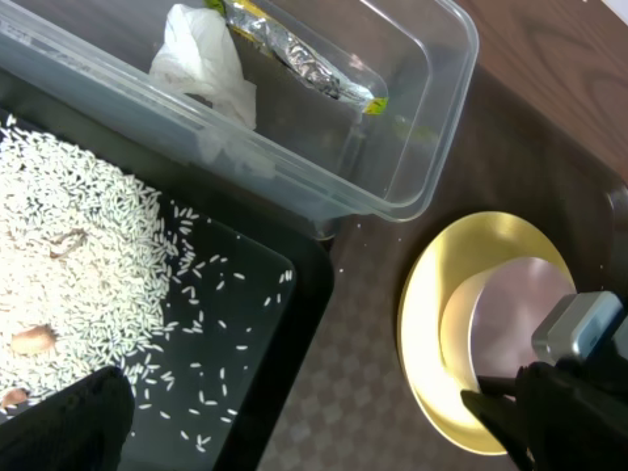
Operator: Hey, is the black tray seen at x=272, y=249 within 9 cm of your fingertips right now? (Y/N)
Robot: N
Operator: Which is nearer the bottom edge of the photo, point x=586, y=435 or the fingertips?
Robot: point x=586, y=435
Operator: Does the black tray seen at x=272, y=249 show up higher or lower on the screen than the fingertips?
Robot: higher
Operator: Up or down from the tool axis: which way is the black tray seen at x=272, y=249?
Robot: down
